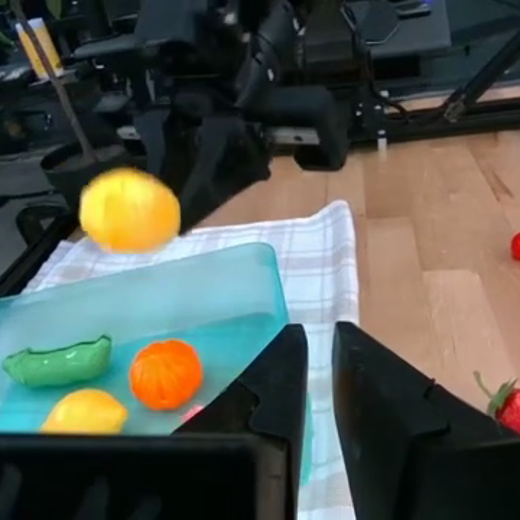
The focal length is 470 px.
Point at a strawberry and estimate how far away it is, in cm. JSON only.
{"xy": [514, 406], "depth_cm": 27.2}
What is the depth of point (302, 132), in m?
0.296
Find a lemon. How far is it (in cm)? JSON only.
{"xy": [130, 204], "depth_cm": 23.5}
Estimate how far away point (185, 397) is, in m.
0.333
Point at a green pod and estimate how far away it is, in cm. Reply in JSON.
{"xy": [59, 367], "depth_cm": 36.2}
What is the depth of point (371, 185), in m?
0.579
